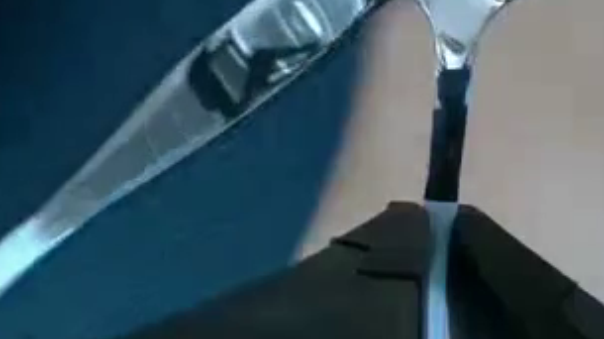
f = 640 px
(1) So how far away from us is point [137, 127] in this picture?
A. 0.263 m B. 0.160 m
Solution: B.
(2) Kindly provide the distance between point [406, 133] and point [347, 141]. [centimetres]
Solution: 1.4 cm
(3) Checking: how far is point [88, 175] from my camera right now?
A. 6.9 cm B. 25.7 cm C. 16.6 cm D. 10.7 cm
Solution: C.
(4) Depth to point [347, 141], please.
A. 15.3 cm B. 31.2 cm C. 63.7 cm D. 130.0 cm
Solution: A.
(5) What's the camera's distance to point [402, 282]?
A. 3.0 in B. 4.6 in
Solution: A.
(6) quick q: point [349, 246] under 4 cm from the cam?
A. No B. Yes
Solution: A.
